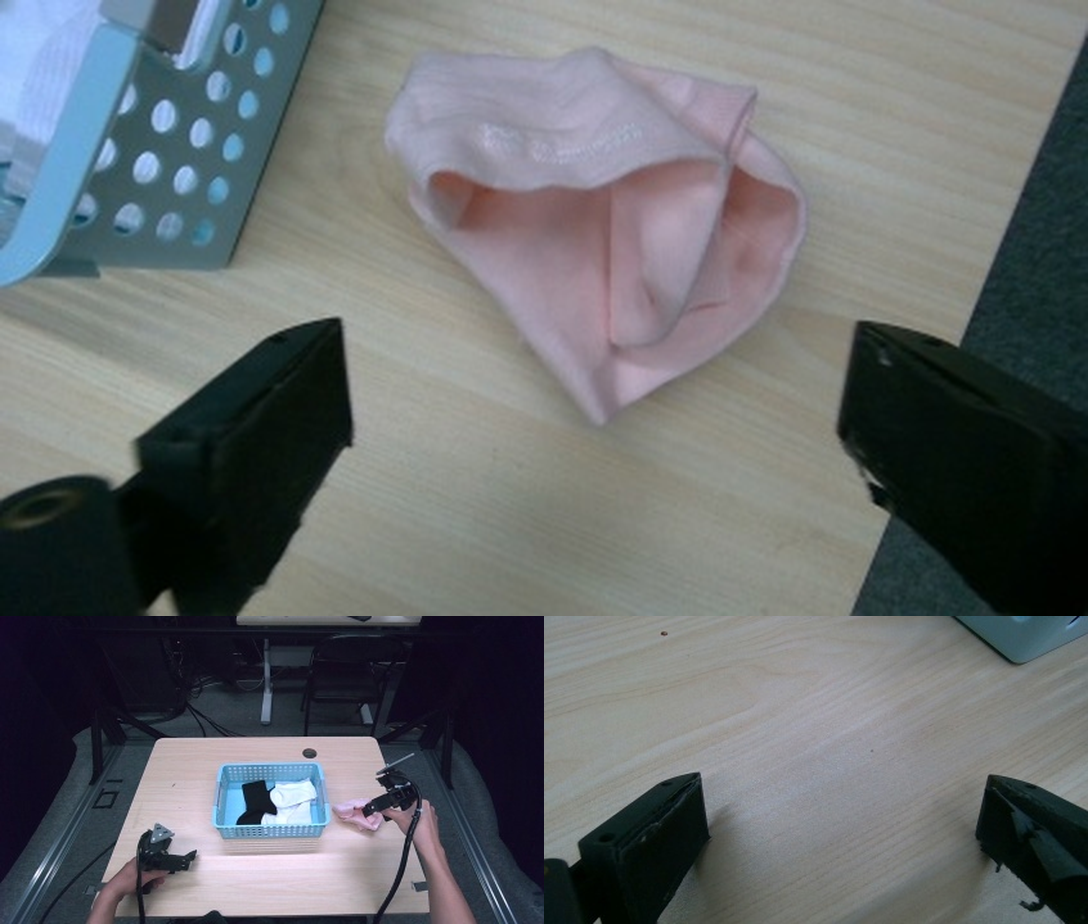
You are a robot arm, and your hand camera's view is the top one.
* **the point at (1022, 78) range from camera:** 18.8 cm
* **the point at (565, 554) range from camera:** 19.9 cm
* **the point at (816, 576) range from camera:** 19.1 cm
* **the point at (970, 165) range from camera:** 18.9 cm
* **the point at (313, 117) range from camera:** 20.9 cm
